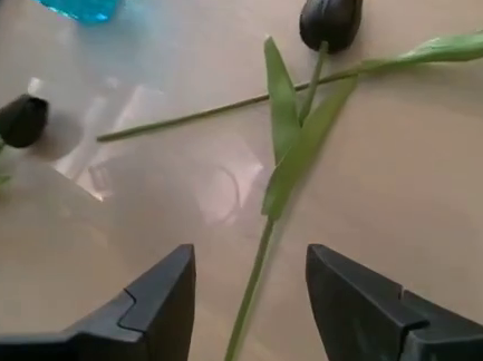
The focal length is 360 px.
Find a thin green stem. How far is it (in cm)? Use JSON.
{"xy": [244, 303], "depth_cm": 21.2}
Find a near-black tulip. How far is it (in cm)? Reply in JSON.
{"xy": [331, 19], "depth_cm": 20.5}
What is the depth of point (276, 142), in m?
0.213
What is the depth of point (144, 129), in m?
0.268
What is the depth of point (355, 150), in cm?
21.1
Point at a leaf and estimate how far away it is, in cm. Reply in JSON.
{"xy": [290, 129], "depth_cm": 20.9}
